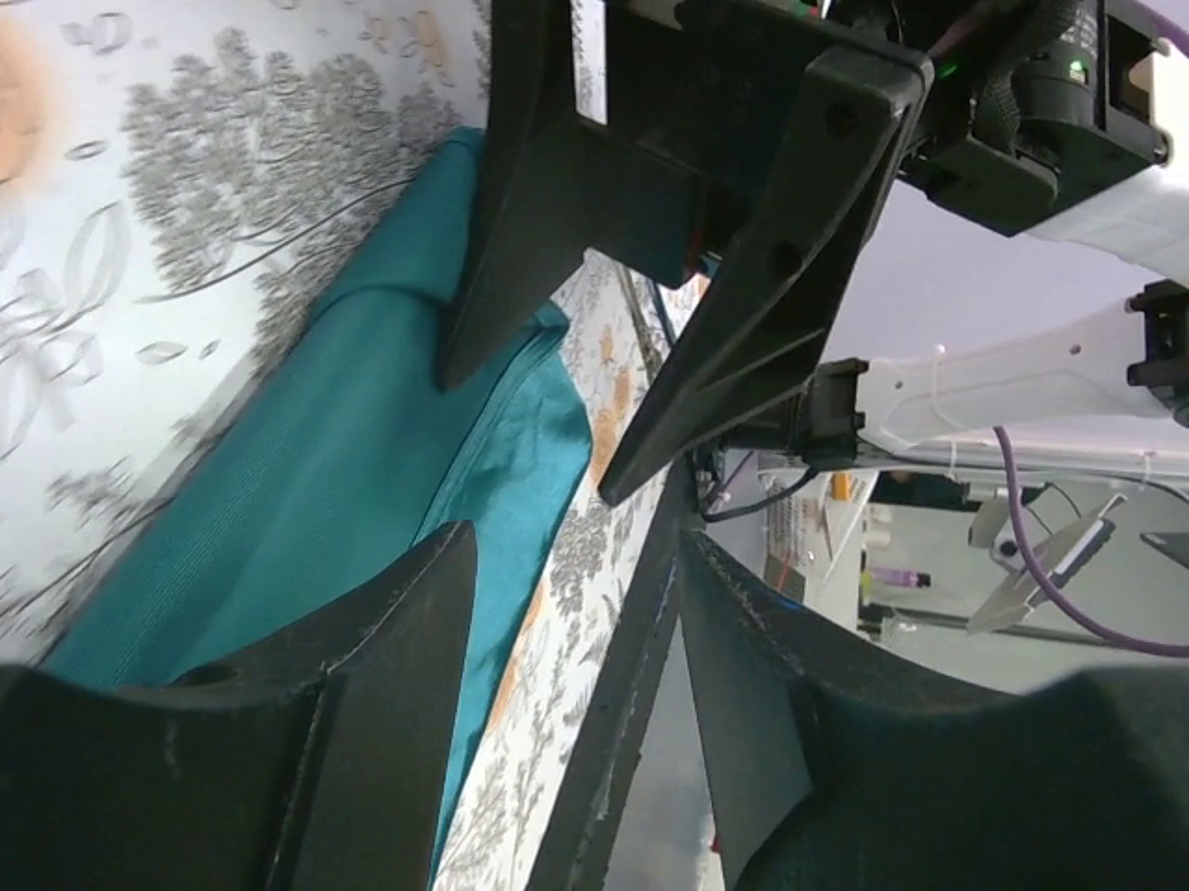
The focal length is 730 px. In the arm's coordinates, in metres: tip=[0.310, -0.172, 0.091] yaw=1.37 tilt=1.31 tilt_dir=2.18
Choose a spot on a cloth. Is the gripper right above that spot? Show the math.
Cloth: at (348, 459)
Going straight down, the gripper lands at: (311, 515)
Error right in the picture ≈ 0.014 m
Error up in the picture ≈ 0.013 m
Picture right, in the arm's axes = (cos(yaw), sin(yaw)) = (cos(1.37), sin(1.37)) = (0.199, 0.980)
Picture up, in the arm's axes = (-sin(yaw), cos(yaw)) = (-0.980, 0.199)
Move = error right × picture right + error up × picture up = 0.014 × (0.199, 0.980) + 0.013 × (-0.980, 0.199) = (-0.010, 0.016) m
Goal = tip + move = (0.310, -0.172) + (-0.010, 0.016) = (0.300, -0.156) m
Distance to move = √((-0.010)² + 0.016²) = 0.019 m
Lined up (within 0.02 m)? 0.019 < 0.02, so yes
